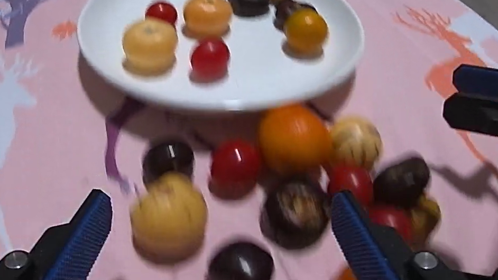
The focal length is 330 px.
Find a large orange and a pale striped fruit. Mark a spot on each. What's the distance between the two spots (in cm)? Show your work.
Large orange: pixel (293, 138), depth ≈ 17.8 cm
Pale striped fruit: pixel (169, 214), depth ≈ 14.9 cm
Difference in the image plane ≈ 7.4 cm
Depth difference = 17.8 − 14.9 = 2.9 cm
Total distance = √(difference in the image plane² + depth difference²) = √(7.4² + 2.9²) = 7.9 cm
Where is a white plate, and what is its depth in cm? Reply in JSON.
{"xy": [219, 90], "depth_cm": 24.6}
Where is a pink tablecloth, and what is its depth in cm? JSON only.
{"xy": [13, 131], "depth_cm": 21.7}
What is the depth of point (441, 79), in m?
0.278
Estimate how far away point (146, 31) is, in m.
0.239
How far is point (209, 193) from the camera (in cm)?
19.6
